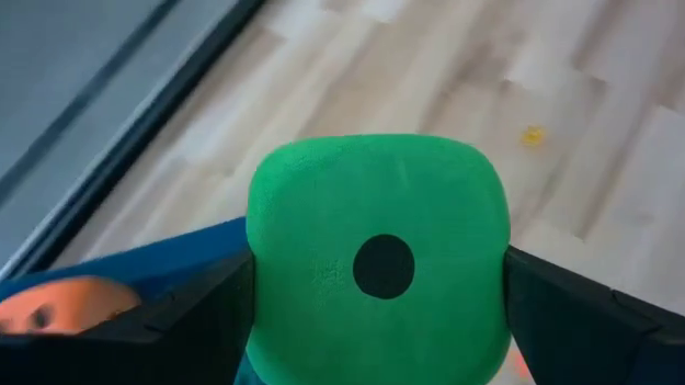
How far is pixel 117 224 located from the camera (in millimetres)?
350

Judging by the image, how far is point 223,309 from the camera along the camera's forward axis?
0.079 meters

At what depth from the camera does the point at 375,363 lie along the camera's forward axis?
94 mm

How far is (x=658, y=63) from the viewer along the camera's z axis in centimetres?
33.7

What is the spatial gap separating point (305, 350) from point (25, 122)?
1.648 feet

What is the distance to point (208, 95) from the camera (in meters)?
0.381

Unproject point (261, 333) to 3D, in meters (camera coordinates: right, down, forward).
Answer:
(-0.022, 0.039, 0.097)

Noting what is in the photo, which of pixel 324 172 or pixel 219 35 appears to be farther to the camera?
pixel 219 35

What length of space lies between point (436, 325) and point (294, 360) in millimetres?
40

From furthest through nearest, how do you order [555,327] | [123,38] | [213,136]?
[123,38]
[213,136]
[555,327]

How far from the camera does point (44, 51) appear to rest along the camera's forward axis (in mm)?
462

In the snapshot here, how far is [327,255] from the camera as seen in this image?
9.7 cm

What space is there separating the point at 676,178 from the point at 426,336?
13.65 inches

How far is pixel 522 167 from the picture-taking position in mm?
323

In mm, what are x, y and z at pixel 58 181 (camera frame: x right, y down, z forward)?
(-310, -12, 387)

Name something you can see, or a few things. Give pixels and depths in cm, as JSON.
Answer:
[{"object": "die", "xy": [378, 259], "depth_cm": 9.7}]

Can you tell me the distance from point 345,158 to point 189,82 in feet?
1.121

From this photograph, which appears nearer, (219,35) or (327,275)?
(327,275)
